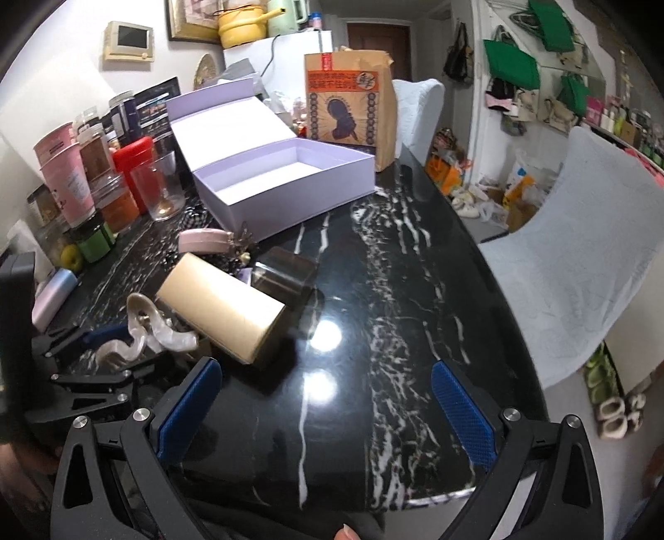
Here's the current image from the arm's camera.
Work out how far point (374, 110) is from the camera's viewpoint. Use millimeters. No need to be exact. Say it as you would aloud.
three hundred fifty-two millimetres

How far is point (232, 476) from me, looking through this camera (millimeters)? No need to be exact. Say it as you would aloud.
one hundred twenty millimetres

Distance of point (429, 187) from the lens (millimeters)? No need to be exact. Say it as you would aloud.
three hundred eighty millimetres

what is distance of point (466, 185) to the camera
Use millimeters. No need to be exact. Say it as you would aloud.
one thousand seven hundred eighty-one millimetres

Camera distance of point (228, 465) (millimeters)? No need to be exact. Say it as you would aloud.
one hundred twenty-five millimetres

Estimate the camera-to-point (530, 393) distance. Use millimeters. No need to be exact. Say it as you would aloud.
one hundred thirty-six millimetres

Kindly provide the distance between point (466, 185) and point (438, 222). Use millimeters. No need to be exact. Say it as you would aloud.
one thousand nine hundred thirty-eight millimetres

